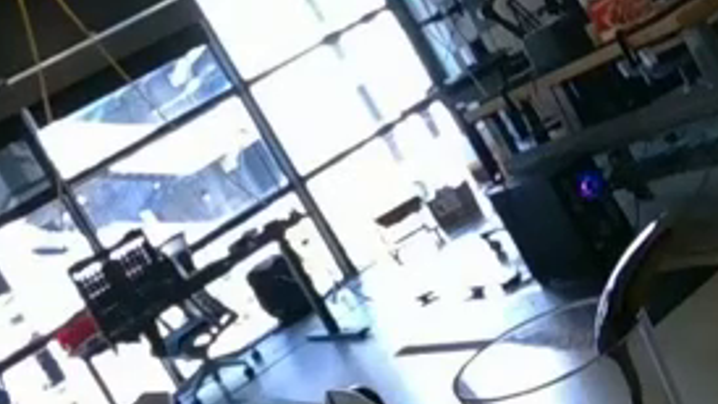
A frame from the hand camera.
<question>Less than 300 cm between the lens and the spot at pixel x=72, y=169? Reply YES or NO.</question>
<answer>NO.</answer>
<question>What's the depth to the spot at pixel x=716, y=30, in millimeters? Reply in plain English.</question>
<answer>Seen from the camera, the spot at pixel x=716, y=30 lies at a depth of 3738 mm.</answer>
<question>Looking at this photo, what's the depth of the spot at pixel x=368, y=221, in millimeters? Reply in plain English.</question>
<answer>From where the picture was taken, the spot at pixel x=368, y=221 is about 5110 mm away.</answer>
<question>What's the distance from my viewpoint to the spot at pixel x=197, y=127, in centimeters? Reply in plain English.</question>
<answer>From where the picture was taken, the spot at pixel x=197, y=127 is about 487.8 cm away.</answer>
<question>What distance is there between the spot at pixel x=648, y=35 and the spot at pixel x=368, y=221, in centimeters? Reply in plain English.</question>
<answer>Going straight from the spot at pixel x=648, y=35 to the spot at pixel x=368, y=221 covers 192.3 cm.</answer>
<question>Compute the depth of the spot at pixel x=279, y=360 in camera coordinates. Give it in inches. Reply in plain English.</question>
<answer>In camera coordinates, the spot at pixel x=279, y=360 has a depth of 196.3 in.</answer>
